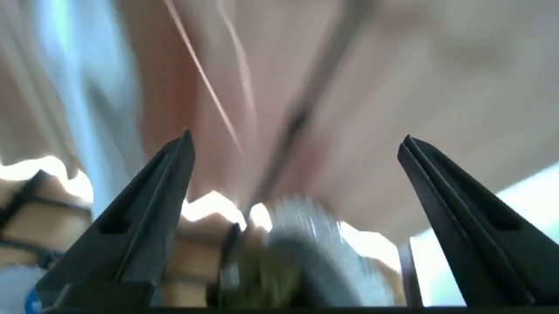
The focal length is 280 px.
The camera depth at the surface at [76, 192] is 38.1 inches.
The surface at [189, 283] lies at roughly 37.5 inches from the camera.
Seen from the camera, the surface at [53, 158] lies at a depth of 36.1 inches.
Between the surface at [36, 110] and the surface at [185, 277], the object deeper in the scene is the surface at [185, 277].
The camera is separated from the surface at [59, 162] by 36.6 inches.
Measured in 3D, the distance from the surface at [53, 158] to the surface at [185, 277] is 23.1 inches.
